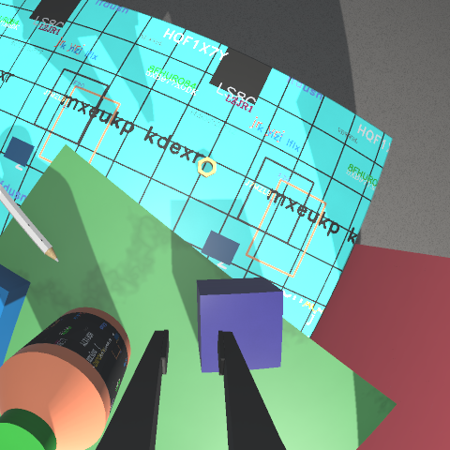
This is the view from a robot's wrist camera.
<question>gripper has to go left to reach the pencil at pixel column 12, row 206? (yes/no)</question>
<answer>Yes</answer>
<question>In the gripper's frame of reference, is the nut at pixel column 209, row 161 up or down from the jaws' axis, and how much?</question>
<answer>Up: 4.4 cm</answer>
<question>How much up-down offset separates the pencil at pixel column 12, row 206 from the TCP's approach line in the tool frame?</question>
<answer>Up: 1.9 cm</answer>
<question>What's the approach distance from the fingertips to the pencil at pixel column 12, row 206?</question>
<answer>Around 10.9 cm</answer>
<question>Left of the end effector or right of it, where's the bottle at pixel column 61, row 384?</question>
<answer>Left</answer>
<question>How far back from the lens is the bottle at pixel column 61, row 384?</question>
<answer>Around 14.1 cm</answer>
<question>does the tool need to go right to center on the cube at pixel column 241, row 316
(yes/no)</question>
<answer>Yes</answer>
